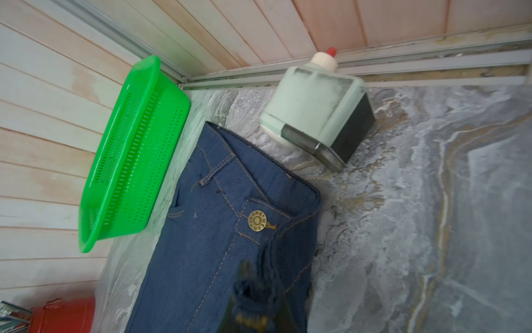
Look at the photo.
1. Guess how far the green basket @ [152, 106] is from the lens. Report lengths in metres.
Estimated at 0.343 metres.
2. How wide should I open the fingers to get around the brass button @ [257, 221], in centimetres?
2.3 centimetres or so.
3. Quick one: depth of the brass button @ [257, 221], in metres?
Looks like 0.209 metres.
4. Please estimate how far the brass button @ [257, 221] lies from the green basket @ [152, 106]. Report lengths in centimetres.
I get 28.0 centimetres.
